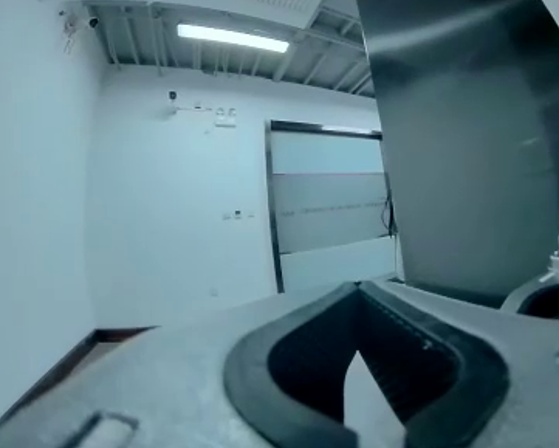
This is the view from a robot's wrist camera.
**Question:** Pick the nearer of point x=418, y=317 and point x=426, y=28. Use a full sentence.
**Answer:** Measured from the camera, the closer of point x=418, y=317 and point x=426, y=28 is point x=418, y=317.

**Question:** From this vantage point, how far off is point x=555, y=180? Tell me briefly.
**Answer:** Measured from the camera, point x=555, y=180 is 15.5 cm away.

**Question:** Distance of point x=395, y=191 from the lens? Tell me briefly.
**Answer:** The distance from the camera to point x=395, y=191 is 46.0 cm.

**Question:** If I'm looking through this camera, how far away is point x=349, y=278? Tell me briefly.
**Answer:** By my estimate, point x=349, y=278 is 319.5 cm from the camera.

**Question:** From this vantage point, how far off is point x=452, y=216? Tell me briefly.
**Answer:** The picture puts point x=452, y=216 at a depth of 32.8 cm.

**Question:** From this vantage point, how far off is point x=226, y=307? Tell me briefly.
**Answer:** Looking through the camera, point x=226, y=307 is about 277.1 cm away.

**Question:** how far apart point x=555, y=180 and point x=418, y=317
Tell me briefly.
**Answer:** distance from point x=555, y=180 to point x=418, y=317 is roughly 31.5 cm

